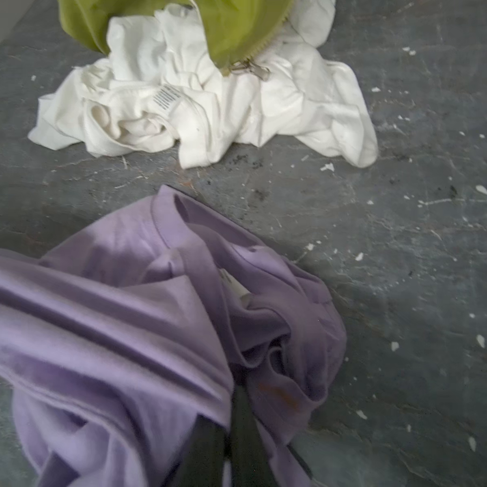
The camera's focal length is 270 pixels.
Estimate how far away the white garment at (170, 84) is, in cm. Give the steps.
Actual span ≈ 32.1 cm
Edges: (61, 85), (357, 83)
Span in pixels = √((357 - 61)² + (85 - 83)²) = 296 px
Depth = focal length × actual span / span in pixels = 270 × 32.1 / 296 = 29.3 cm
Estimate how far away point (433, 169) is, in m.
0.22
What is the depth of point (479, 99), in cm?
23.0
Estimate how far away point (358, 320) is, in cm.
19.6
